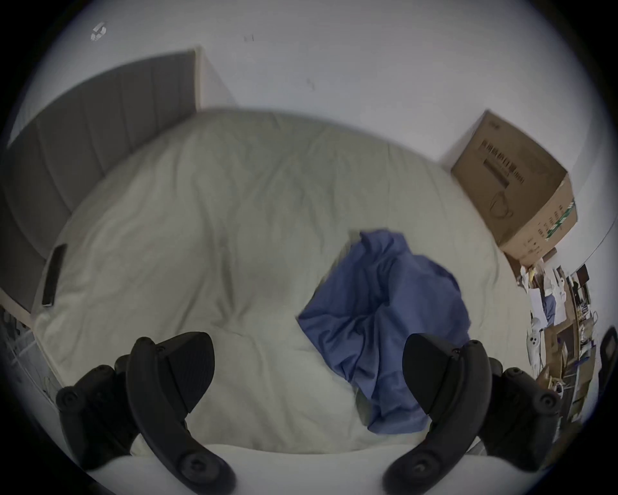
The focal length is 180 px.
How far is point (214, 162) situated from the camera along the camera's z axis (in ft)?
1.141

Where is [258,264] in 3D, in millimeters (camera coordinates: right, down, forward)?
(-69, 22, 244)

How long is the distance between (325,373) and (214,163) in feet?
1.442

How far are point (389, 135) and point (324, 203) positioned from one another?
764 mm

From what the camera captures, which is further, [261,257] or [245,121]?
[245,121]

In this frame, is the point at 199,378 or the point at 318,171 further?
the point at 318,171

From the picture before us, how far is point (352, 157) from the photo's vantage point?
1.586ft

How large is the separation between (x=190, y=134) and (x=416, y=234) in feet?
2.233

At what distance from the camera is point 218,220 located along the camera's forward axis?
0.268 metres

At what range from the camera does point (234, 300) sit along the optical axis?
0.687 feet

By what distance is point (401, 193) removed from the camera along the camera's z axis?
0.436 metres

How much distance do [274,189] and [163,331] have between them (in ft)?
0.965

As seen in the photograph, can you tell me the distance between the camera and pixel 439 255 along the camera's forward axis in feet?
1.113

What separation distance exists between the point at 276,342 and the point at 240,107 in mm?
864

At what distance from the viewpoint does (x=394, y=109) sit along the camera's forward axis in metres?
0.671

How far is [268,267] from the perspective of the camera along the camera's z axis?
244mm

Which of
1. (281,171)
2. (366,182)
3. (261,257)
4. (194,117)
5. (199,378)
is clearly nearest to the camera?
(199,378)

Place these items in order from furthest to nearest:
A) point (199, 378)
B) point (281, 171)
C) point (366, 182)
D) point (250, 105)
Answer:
point (250, 105)
point (366, 182)
point (281, 171)
point (199, 378)

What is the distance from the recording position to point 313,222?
0.305 metres

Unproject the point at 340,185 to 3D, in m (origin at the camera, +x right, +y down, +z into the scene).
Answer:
(0.067, -0.138, 0.383)

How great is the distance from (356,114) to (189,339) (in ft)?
3.306

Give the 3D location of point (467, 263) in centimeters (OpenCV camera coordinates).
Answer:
(40.7, 3.8, 35.5)

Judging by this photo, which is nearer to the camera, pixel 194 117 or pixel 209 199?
pixel 209 199
